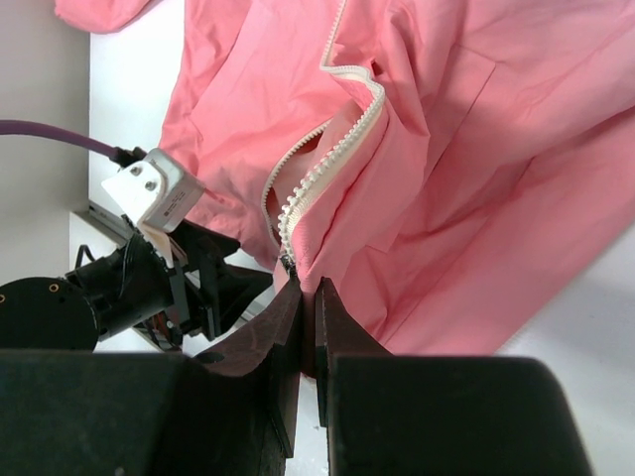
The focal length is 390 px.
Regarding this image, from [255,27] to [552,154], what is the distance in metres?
0.283

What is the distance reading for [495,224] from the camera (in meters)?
0.261

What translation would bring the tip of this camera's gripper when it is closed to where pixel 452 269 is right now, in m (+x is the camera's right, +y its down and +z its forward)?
(0.097, 0.005, 0.130)

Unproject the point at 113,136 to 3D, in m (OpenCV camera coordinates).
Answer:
(-0.336, -0.156, 0.610)

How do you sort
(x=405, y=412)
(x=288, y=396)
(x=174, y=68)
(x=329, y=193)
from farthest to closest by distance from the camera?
(x=174, y=68) → (x=329, y=193) → (x=288, y=396) → (x=405, y=412)

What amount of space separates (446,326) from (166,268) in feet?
0.692

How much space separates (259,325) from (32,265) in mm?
818

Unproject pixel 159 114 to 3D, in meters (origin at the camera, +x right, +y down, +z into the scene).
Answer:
(-0.224, -0.162, 0.520)

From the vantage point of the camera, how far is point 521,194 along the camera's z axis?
251mm

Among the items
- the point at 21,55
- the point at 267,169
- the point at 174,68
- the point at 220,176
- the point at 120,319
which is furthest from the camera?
the point at 21,55

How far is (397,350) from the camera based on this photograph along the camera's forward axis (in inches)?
11.82

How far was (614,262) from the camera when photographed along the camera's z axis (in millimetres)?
230

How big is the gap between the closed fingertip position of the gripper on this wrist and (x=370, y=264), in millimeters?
141

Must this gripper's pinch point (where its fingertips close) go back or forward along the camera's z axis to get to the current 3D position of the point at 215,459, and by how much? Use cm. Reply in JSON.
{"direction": "back", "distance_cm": 10.7}

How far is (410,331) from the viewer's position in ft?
0.966

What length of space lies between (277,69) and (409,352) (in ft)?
0.911

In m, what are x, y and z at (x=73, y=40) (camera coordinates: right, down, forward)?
(-0.429, -0.332, 0.654)

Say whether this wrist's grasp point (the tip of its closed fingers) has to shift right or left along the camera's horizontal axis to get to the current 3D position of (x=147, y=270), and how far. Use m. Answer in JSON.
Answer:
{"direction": "left", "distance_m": 0.127}

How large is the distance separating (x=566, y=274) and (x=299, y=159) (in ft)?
0.724

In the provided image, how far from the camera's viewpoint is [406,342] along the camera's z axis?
29.6 centimetres

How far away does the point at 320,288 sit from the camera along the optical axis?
129 mm

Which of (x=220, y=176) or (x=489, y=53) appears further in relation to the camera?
(x=220, y=176)

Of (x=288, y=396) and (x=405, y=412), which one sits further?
(x=288, y=396)

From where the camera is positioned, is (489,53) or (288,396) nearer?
(288,396)

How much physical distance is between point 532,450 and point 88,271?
307mm

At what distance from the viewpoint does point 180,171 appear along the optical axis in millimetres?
254

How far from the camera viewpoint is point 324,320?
0.098 metres
